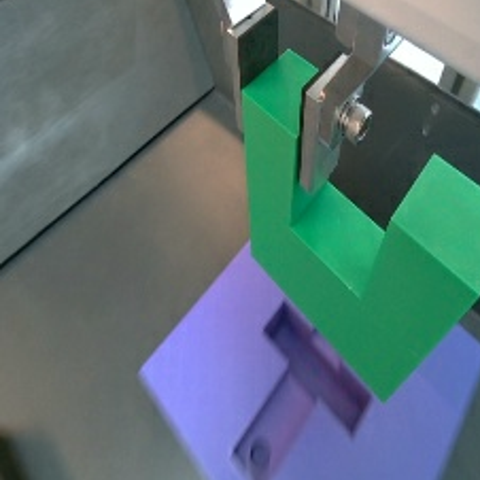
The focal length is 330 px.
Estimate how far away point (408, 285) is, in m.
0.119
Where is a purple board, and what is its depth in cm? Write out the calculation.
Pixel: (255, 393)
Edge pixels: (166, 341), (448, 448)
Apparent size = √((448 - 166)² + (448 - 341)²) = 302 px
Actual size ≈ 25.4 cm
Depth = focal length × actual size / apparent size = 330 × 25.4 / 302 = 27.8 cm
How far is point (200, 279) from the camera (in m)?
0.402
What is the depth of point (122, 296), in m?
0.393
